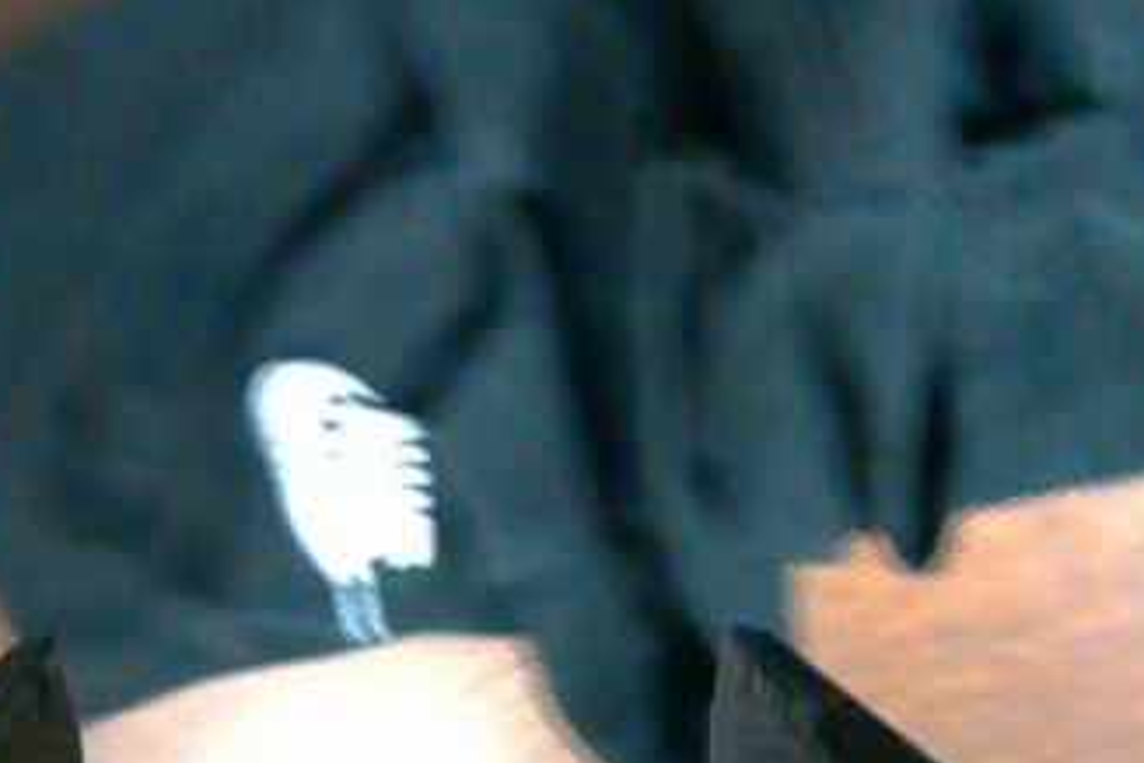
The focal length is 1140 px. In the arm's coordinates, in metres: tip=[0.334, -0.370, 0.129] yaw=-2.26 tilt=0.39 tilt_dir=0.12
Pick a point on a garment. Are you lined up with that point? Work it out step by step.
Garment: pixel (708, 113)
Where the gripper would land: (594, 345)
Error right in the picture: about 0.018 m
Error up in the picture: about 0.044 m
Picture right, in the arm's axes = (cos(yaw), sin(yaw)) = (cos(-2.26), sin(-2.26)) = (-0.636, -0.772)
Picture up, in the arm's axes = (-sin(yaw), cos(yaw)) = (0.772, -0.636)
Move = error right * picture right + error up * picture up = 0.018 * (-0.636, -0.772) + 0.044 * (0.772, -0.636) = (0.023, -0.042) m
New position = tip + move = (0.334, -0.370) + (0.023, -0.042) = (0.357, -0.412) m
Length of the move = sqrt(0.023^2 + (-0.042)^2) = 0.048 m
Lined up (within 0.02 m)? 0.048 >= 0.02, so no
